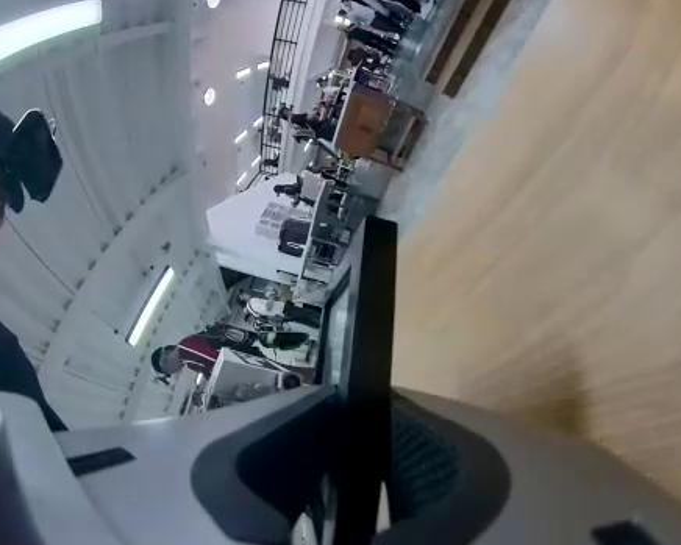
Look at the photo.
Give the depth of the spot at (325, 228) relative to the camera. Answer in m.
Roughly 3.617 m.
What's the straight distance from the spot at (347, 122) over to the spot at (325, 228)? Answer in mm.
It comes to 1816 mm.
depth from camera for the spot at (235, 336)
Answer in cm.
I'd estimate 175.8 cm.
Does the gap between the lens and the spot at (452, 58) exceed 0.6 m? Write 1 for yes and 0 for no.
1
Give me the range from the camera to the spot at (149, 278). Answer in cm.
About 292.0 cm from the camera.
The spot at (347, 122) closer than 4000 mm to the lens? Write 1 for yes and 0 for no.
1
